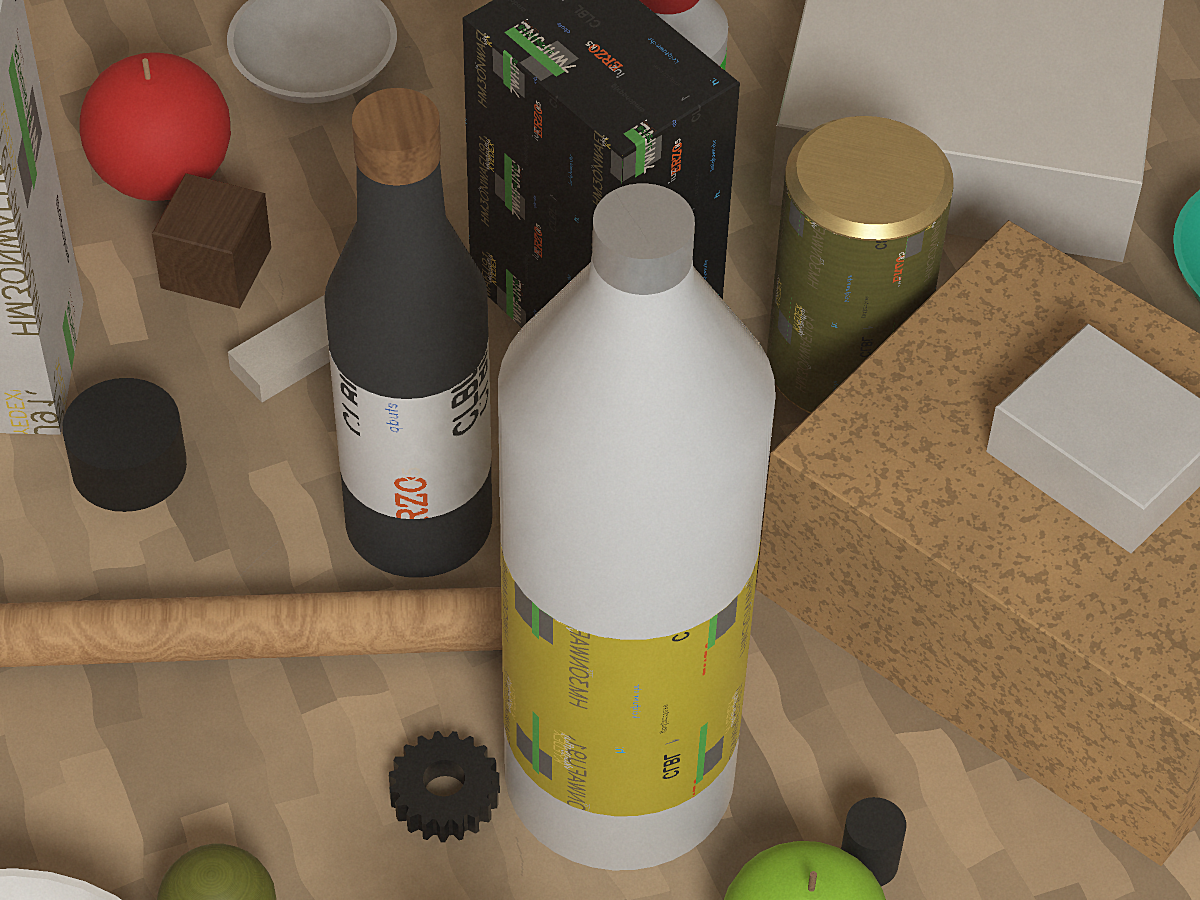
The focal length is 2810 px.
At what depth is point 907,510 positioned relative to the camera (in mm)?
1035

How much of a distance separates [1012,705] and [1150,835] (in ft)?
0.228

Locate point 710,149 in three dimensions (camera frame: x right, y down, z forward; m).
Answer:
(0.043, -0.117, 1.093)

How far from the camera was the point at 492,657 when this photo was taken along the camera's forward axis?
1.102 metres

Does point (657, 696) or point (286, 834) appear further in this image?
point (286, 834)

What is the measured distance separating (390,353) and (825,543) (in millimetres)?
183

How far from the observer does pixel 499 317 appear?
3.964 ft

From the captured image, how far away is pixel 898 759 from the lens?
3.533 feet

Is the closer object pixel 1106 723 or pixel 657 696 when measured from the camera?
pixel 657 696

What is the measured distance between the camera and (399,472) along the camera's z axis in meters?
1.069

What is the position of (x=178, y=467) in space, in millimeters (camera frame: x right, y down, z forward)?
(-172, 7, 1143)

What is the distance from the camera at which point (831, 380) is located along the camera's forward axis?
3.779ft

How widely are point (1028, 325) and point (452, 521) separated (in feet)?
0.778

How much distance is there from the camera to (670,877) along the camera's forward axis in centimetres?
104.4

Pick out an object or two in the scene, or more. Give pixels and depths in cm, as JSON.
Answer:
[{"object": "bottle", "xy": [409, 354], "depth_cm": 101.4}, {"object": "gear", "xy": [444, 808], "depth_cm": 104.7}]

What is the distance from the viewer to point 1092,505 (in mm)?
1023

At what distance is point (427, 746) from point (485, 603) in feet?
0.202
